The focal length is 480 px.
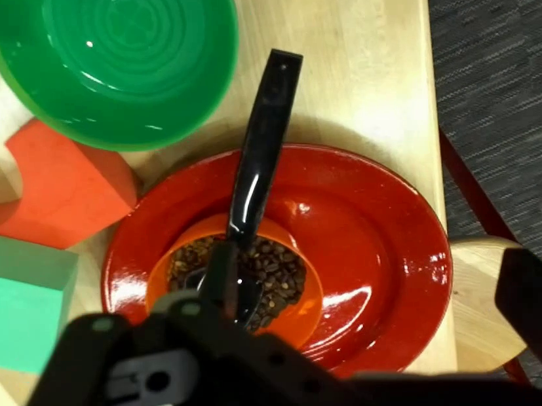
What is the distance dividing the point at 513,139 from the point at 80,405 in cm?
158.0

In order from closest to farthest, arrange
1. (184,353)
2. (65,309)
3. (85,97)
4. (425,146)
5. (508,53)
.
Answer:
(184,353) → (85,97) → (65,309) → (425,146) → (508,53)

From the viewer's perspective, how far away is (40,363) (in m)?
0.304

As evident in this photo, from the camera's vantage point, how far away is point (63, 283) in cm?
28.7

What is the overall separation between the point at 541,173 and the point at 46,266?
1573mm

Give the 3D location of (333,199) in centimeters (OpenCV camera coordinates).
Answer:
(4.3, -0.2, 33.0)

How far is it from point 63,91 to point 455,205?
1434mm

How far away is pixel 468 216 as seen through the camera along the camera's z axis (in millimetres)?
1533

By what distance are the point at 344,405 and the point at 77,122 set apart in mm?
233

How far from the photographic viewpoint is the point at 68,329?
10.4 cm

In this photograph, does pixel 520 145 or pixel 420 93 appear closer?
pixel 420 93

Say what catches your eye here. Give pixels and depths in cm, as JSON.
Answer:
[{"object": "black spoon", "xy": [261, 144], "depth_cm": 25.0}, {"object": "red plate", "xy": [413, 234], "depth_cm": 33.6}, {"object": "orange bowl", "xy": [304, 317], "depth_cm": 34.5}, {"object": "red block", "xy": [58, 186], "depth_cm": 28.7}, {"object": "green bowl", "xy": [124, 97], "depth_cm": 29.0}]

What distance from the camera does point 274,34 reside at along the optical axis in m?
0.287

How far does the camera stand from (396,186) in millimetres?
312

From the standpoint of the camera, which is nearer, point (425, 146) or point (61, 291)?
point (61, 291)

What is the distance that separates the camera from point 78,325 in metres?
0.104

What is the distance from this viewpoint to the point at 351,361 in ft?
1.307

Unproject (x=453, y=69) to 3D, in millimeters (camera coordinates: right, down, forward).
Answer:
(508, -372, 1329)
